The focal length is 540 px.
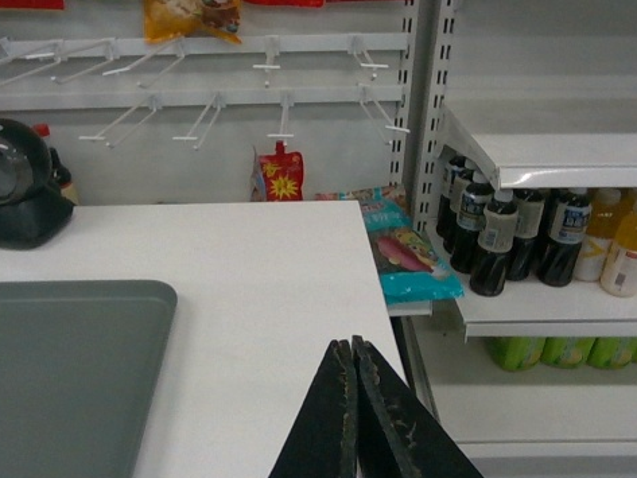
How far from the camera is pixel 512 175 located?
81.5cm

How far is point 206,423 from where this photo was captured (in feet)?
1.288

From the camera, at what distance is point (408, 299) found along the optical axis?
894mm

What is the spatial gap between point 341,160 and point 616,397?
0.745 meters

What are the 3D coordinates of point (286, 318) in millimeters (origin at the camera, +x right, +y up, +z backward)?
(-30, -73, -497)

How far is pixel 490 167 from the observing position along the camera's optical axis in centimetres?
83.7

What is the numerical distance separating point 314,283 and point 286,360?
0.112m

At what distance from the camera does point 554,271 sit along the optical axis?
3.355 feet

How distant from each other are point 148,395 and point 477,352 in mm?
967

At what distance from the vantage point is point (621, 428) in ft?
3.504

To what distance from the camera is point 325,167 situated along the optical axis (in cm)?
114.3

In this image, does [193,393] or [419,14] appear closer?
[193,393]

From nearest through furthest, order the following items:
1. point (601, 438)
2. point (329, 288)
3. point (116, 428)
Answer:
point (116, 428) → point (329, 288) → point (601, 438)

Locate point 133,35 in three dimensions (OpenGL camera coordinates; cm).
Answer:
(-33.8, 37.5, -97.7)

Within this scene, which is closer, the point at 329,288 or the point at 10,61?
the point at 329,288

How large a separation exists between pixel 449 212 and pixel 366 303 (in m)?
0.634

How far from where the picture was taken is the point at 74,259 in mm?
573

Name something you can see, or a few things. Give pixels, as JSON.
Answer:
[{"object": "white shelf", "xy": [583, 146]}]
